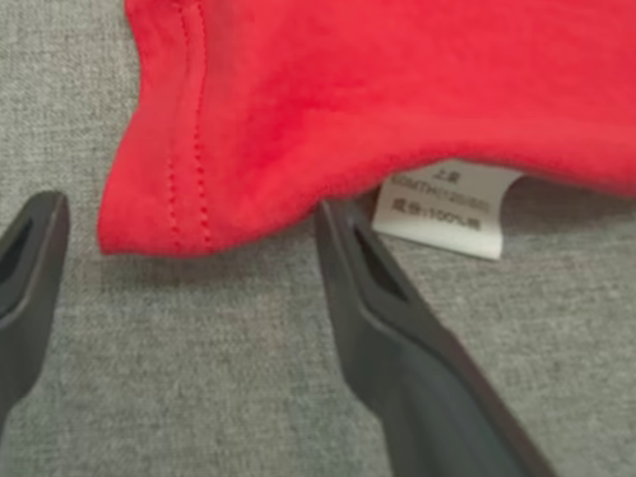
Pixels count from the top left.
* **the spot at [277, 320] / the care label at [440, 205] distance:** 4.0 cm
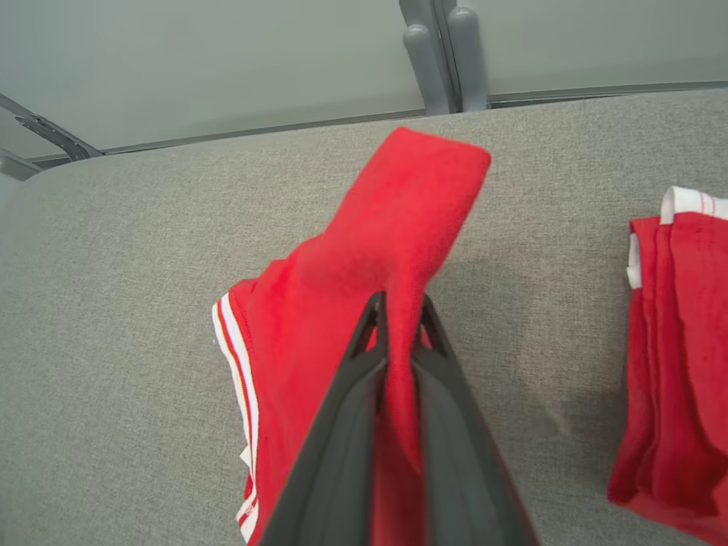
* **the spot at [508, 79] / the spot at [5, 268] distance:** 71.0 cm
